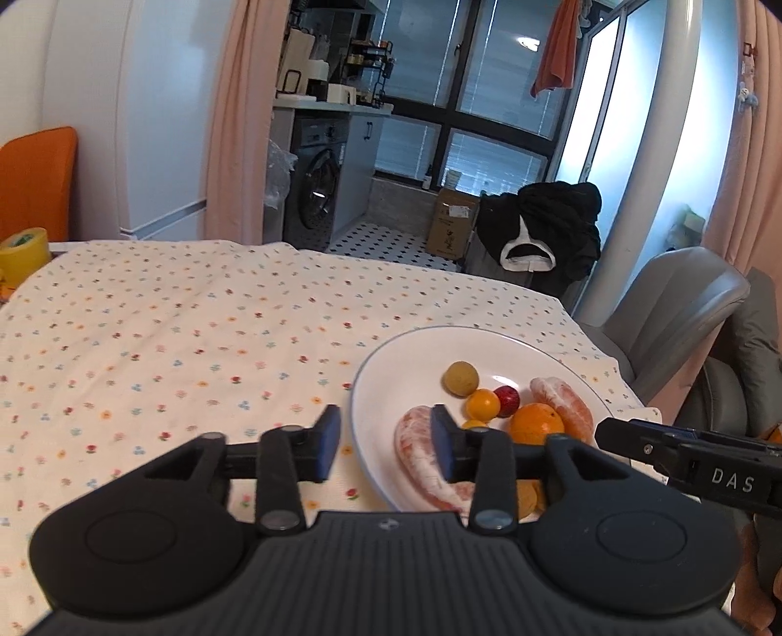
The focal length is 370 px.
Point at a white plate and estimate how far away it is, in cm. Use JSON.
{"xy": [391, 372], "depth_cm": 26.0}
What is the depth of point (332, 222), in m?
2.111
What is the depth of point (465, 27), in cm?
194.7
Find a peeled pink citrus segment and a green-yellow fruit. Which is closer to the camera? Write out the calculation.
Peeled pink citrus segment: at (421, 455), depth ≈ 20.5 cm
Green-yellow fruit: at (461, 378), depth ≈ 27.5 cm
Depths: 20.5 < 27.5
Closer to the camera: peeled pink citrus segment
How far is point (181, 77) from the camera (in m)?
0.677
